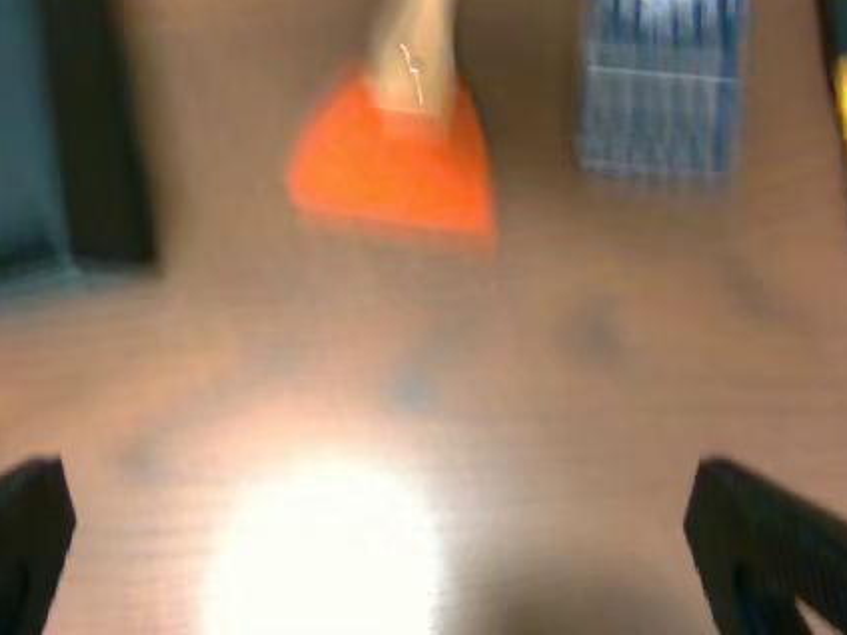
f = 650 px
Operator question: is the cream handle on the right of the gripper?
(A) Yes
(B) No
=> A
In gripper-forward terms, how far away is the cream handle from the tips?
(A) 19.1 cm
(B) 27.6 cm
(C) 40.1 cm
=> B
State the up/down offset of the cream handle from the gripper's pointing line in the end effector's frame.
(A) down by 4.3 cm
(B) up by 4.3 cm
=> B
